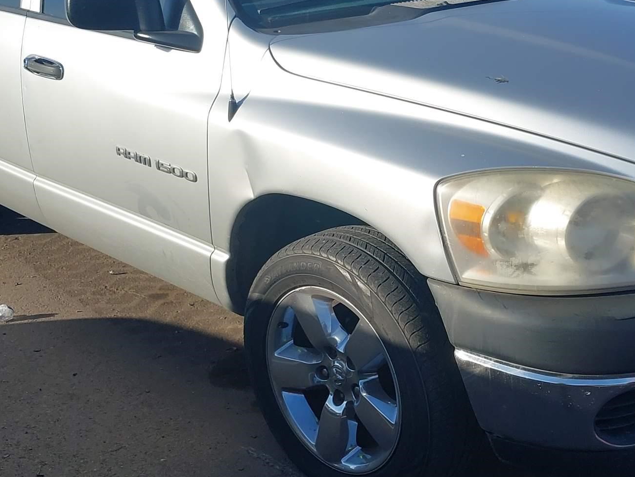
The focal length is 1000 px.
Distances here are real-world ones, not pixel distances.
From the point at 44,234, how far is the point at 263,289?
309 cm

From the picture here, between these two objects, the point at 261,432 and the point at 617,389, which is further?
the point at 261,432

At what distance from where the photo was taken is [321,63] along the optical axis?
2.99 m

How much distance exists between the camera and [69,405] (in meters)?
3.81

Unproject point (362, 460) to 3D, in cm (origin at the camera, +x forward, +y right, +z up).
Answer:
(306, 14, -67)

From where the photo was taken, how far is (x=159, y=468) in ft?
11.1

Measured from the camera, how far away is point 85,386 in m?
3.97

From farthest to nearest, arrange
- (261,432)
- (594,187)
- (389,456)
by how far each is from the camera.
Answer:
1. (261,432)
2. (389,456)
3. (594,187)

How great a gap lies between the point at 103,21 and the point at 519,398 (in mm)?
1803

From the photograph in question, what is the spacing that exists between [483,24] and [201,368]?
1.83 m

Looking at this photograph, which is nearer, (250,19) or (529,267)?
(529,267)

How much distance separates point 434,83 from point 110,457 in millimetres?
1697

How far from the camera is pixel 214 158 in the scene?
127 inches

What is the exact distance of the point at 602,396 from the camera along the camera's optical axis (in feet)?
8.07

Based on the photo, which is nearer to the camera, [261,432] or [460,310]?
[460,310]

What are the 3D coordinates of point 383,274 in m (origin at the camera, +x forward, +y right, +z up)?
(2.72, 0.18, -0.10)

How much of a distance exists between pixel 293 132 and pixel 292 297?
1.66 ft

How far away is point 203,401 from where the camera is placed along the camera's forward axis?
12.6ft

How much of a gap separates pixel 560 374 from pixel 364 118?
2.94ft

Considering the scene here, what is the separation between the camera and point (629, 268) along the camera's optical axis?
247 centimetres

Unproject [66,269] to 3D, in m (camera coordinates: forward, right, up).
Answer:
(5.29, -1.31, -0.16)

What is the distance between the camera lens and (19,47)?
160 inches

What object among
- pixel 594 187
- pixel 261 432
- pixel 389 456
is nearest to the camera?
pixel 594 187
